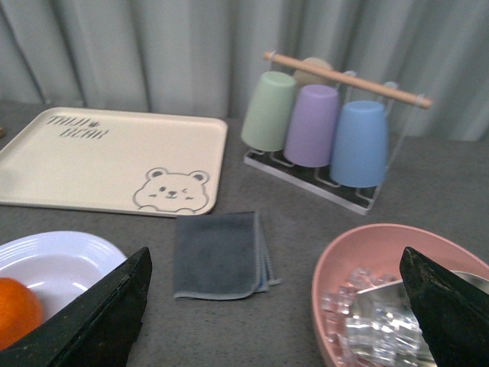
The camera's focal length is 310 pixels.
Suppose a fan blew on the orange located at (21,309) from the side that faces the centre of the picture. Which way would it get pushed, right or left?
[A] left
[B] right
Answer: [A]
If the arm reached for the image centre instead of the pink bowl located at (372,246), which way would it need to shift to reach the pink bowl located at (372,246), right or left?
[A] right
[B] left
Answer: [A]
